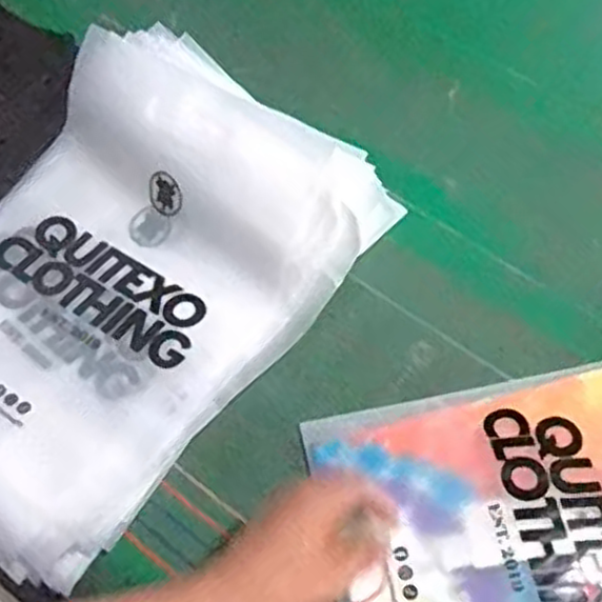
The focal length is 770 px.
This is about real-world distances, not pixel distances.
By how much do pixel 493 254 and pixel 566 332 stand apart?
9.3 cm

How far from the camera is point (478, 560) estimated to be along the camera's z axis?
527 millimetres

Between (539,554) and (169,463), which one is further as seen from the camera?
(169,463)

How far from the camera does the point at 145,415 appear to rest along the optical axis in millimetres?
581

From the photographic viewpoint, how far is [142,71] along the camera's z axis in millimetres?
661

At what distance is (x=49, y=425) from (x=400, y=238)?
1.067ft

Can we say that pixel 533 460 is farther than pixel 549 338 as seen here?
No

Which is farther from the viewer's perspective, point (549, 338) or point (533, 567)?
point (549, 338)

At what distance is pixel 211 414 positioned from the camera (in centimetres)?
58.4

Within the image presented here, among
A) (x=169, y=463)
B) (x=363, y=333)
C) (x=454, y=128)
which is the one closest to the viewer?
(x=169, y=463)

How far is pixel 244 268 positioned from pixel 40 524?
0.245m

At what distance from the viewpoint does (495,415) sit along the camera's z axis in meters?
0.579

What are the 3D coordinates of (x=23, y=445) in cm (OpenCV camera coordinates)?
(-20.8, 10.9, 57.6)

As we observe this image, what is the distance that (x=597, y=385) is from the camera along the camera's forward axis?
584mm

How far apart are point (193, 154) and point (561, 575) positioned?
0.429 m

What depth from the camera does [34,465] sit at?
56.6 cm

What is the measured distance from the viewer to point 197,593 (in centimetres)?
42.6

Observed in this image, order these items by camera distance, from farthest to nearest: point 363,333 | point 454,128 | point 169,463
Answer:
point 454,128 > point 363,333 > point 169,463

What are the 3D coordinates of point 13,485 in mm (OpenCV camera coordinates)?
(-211, 136, 560)

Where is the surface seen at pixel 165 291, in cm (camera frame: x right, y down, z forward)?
(-11.0, -0.7, 63.3)

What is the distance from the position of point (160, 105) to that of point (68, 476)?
310mm

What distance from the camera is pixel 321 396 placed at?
0.627 m

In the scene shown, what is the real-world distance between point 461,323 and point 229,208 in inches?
8.36
